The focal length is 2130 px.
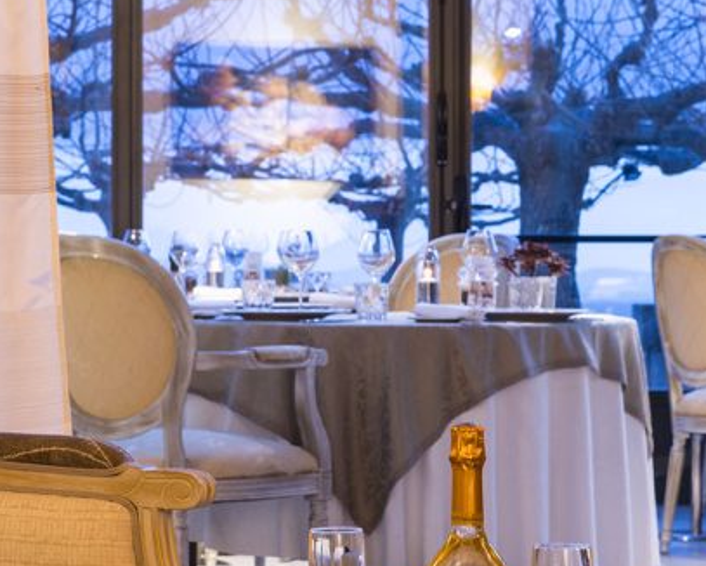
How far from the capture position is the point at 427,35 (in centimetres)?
868

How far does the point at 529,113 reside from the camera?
343 inches

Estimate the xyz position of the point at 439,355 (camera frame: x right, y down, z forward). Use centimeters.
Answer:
(20, 17, 498)

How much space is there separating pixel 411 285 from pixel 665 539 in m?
1.34

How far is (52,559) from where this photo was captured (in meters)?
3.00

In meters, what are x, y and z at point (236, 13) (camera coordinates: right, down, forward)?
(-0.47, -1.10, 8.68)

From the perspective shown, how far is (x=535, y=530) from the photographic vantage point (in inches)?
194

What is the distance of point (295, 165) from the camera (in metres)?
8.70

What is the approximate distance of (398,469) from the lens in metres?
4.98

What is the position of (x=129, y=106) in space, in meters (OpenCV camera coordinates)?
(-0.90, -0.71, 8.58)

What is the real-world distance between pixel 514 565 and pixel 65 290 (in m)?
1.21

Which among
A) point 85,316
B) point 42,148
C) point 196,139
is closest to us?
point 42,148

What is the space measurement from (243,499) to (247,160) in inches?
157

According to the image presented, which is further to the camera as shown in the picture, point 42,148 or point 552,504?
point 552,504

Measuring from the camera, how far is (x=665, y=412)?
8.72 meters

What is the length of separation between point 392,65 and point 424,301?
2933 millimetres

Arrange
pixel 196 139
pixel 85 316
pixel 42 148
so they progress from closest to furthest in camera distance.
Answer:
pixel 42 148 < pixel 85 316 < pixel 196 139

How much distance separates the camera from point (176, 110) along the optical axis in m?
8.65

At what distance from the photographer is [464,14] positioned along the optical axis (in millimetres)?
8656

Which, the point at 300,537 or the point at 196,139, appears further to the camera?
the point at 196,139

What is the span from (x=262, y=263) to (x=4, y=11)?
4980 mm

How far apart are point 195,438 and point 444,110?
3.93m

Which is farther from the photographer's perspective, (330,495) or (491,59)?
(491,59)
